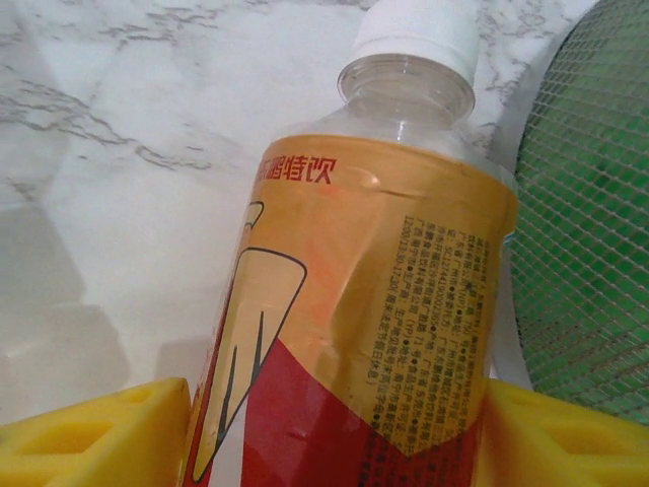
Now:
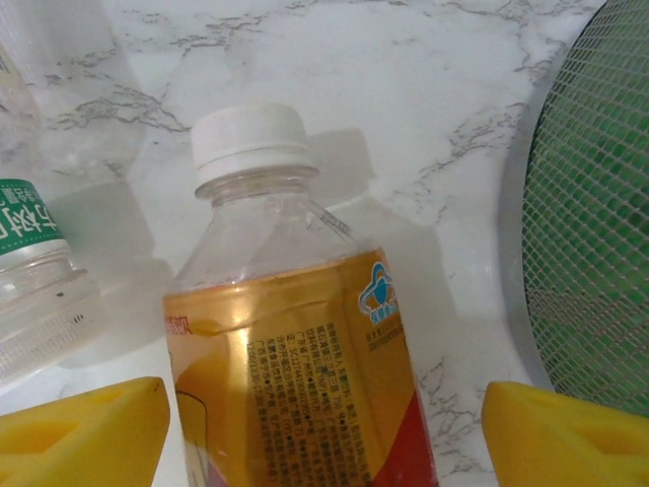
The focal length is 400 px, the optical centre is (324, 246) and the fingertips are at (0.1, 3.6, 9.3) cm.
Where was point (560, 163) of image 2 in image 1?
[556, 190]
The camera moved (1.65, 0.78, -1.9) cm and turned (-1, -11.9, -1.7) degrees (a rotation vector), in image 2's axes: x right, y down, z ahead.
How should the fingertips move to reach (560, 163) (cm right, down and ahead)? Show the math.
Match in image 1: (556, 190)
Lens distortion: small
Corrected for the turn = (556, 190) rotated by (1, 11.9, 1.7) degrees = (687, 182)
Parallax in x = 687 - 560 = 127 px
Pixels from centre = 687 - 324 = 363 px
Depth = (focal length * move right - pixels from centre * move ahead) / parallax = (400 * 1.65 - 363 * (-1.9)) / 127 = (660 - (-689.7)) / 127 = 1349.7 / 127 = 10.6 cm
Right of the camera = (x - centre x) * depth / focal length = (560 - 324) * 10.6 / 400 = 6.3 cm
Down from the camera = (y - centre y) * depth / focal length = (163 - 246) * 10.6 / 400 = -2.2 cm
Offset = (right, down, depth) - fingertips = (6.3, -2.2, 10.6) - (0.1, 3.6, 9.3) = (6.2, -5.8, 1.3) cm
If I closed now, would that point be between the fingertips? no
